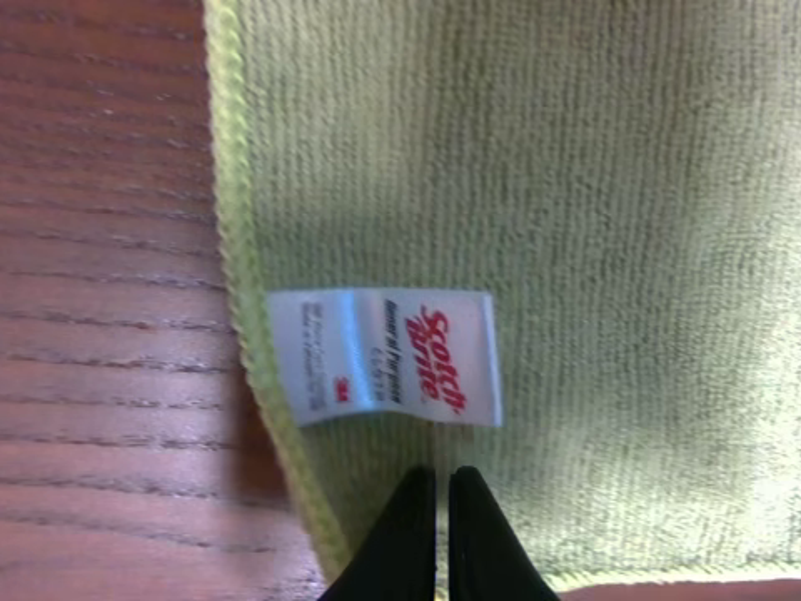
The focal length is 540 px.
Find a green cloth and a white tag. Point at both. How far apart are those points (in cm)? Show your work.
Green cloth: at (673, 167), depth ~ 9.1 cm
White tag: at (387, 349), depth ~ 9.1 cm
Difference across the image ~ 5.7 cm
Depth difference = 9.1 - 9.1 = 0.0 cm
Distance = sqrt(difference across the image**2 + depth difference**2) = sqrt(5.7**2 + 0.0**2) = 5.7 cm
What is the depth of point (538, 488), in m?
0.10
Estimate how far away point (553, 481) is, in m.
0.10
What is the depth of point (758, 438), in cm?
10.3
